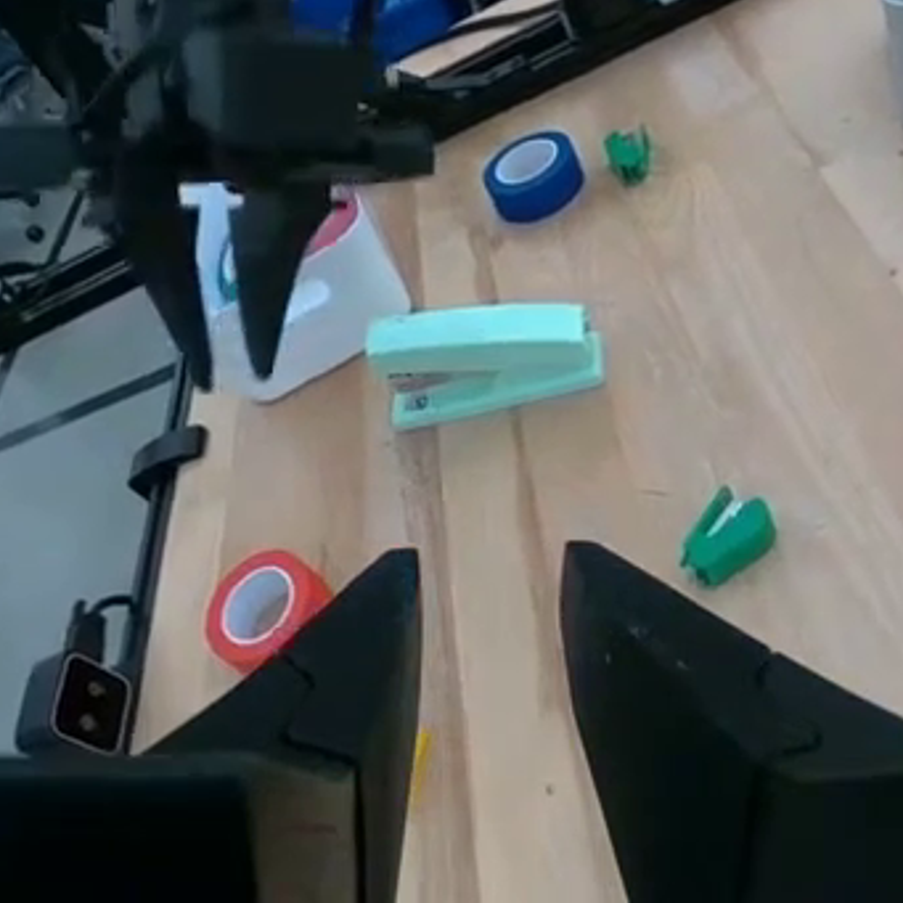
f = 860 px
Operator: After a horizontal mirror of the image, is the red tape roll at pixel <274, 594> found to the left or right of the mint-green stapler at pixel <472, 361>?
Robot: right
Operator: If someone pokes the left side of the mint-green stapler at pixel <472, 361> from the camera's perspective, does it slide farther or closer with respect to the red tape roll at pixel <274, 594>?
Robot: farther
